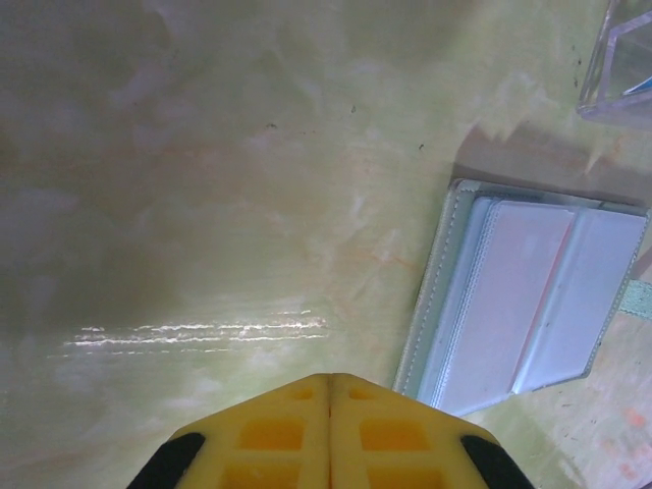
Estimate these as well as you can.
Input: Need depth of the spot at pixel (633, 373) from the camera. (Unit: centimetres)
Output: approx. 30.0 centimetres
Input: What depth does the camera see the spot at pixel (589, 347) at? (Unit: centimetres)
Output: approx. 22.3 centimetres
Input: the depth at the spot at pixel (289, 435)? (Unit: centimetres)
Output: approx. 7.1 centimetres
